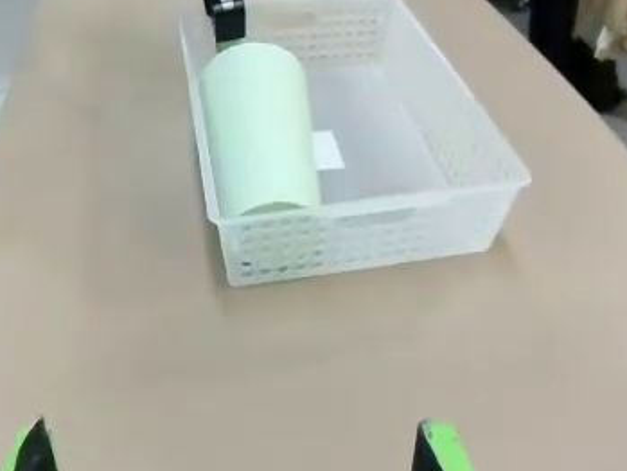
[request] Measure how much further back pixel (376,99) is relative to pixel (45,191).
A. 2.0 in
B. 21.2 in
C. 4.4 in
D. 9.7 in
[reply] C. 4.4 in
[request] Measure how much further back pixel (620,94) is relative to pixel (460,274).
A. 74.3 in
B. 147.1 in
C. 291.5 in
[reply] A. 74.3 in
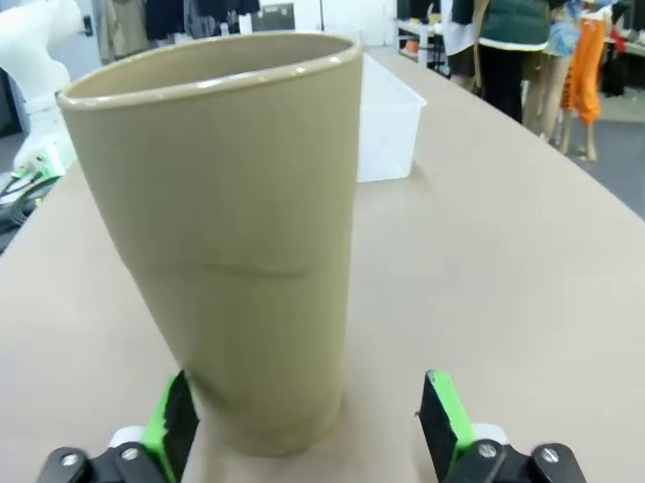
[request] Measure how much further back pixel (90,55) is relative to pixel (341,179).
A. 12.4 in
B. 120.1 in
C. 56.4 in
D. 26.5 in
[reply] B. 120.1 in
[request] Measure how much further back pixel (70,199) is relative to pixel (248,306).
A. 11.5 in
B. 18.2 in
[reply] A. 11.5 in
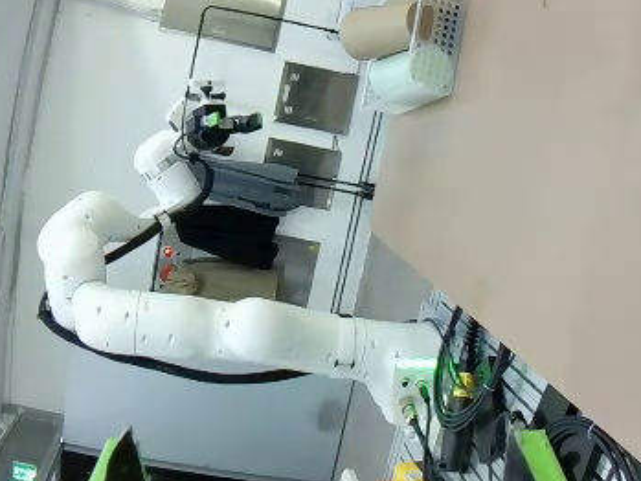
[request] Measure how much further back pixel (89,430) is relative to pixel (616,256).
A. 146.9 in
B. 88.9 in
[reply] A. 146.9 in
